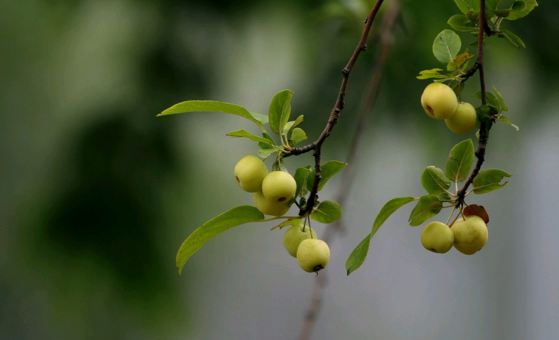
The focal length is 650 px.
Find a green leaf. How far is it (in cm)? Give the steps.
Location: (209, 108)
Edges: (157, 114), (261, 123)
Size in pixels = √((261 − 157)² + (123 − 114)²) = 104 px
Actual size ≈ 5.4 cm
Depth = focal length × actual size / size in pixels = 650 × 5.4 / 104 = 33.8 cm
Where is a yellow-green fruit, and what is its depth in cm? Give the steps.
Location: (469, 234)
Edges: (465, 254), (473, 215)
Size in pixels = √((473 − 465)² + (254 − 215)²) = 40 px
Actual size ≈ 2.2 cm
Depth = focal length × actual size / size in pixels = 650 × 2.2 / 40 = 35.8 cm
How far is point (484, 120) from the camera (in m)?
0.35
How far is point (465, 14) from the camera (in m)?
0.37
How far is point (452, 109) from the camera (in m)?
0.34
